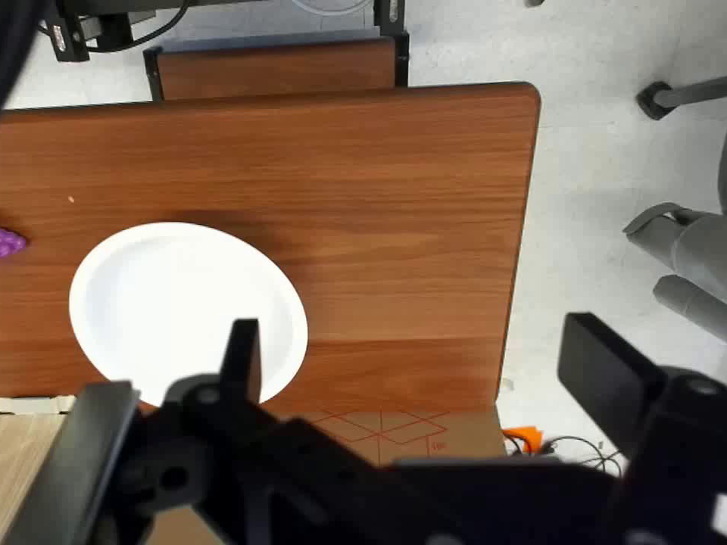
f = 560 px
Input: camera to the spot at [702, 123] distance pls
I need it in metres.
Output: About 1.361 m.
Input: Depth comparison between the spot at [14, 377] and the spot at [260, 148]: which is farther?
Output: The spot at [14, 377].
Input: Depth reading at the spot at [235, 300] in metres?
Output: About 0.526 m.
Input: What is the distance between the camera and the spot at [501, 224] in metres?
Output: About 0.511 m.
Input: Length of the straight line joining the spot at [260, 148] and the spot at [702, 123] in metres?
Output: About 1.271 m.
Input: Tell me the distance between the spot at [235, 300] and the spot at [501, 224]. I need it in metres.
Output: About 0.256 m.
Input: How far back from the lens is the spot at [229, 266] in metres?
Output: About 0.503 m.
